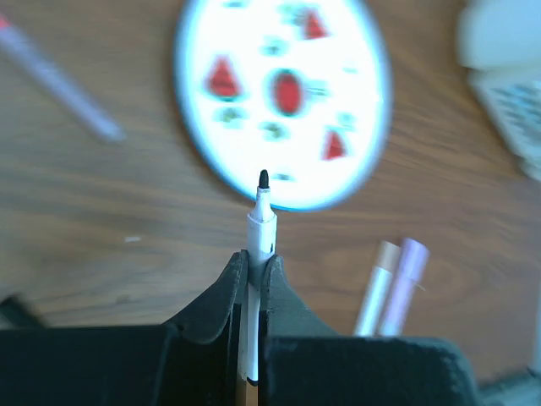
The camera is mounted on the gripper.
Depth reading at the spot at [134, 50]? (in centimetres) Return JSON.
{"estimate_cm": 22.0}
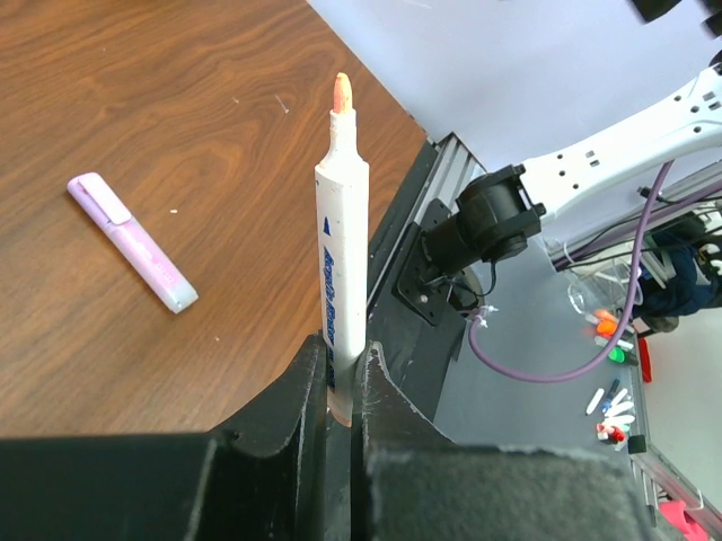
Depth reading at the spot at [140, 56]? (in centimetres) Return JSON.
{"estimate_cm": 39.7}
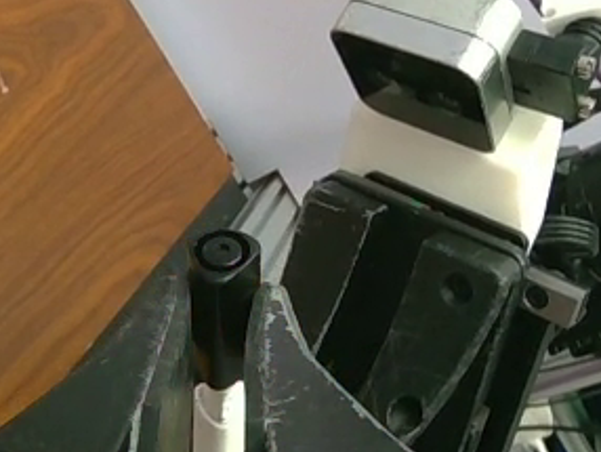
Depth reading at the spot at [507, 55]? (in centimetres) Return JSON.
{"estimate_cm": 19.0}
